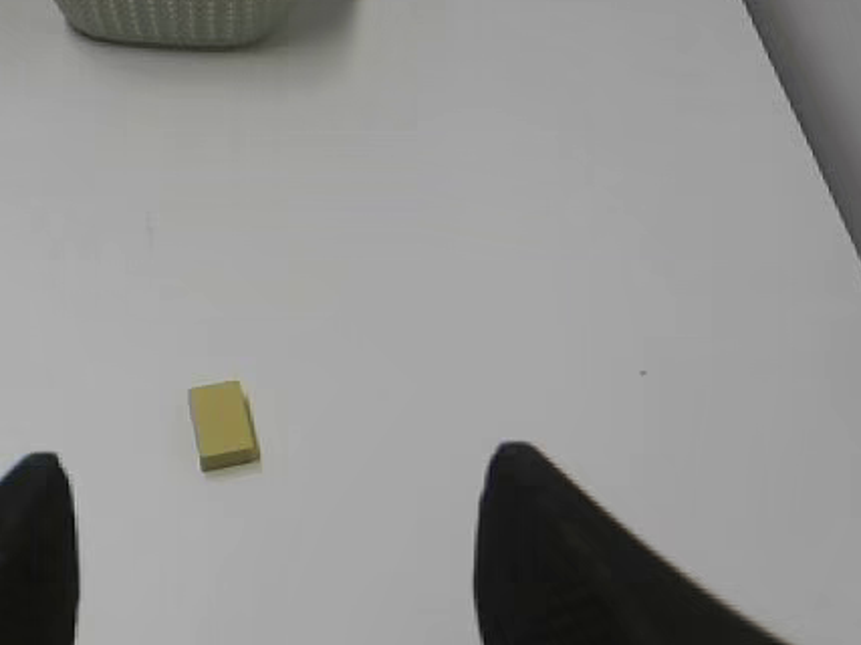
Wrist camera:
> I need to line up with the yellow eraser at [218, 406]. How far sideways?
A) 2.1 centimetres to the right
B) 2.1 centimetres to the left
B) 2.1 centimetres to the left
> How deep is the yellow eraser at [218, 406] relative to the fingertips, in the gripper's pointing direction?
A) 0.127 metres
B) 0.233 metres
B) 0.233 metres
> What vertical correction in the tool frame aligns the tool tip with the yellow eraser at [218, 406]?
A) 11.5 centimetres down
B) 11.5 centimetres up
A) 11.5 centimetres down
